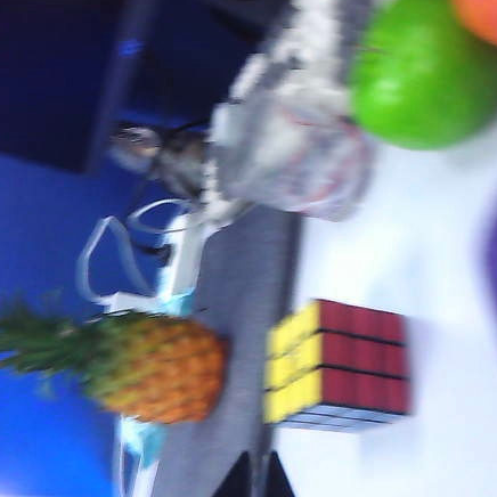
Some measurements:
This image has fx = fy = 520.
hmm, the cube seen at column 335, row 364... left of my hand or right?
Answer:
Going by the photo, right.
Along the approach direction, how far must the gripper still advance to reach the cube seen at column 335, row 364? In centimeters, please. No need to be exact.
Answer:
14 cm or so.
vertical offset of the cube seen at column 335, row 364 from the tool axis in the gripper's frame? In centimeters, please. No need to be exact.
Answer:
You'd move 11 cm down.
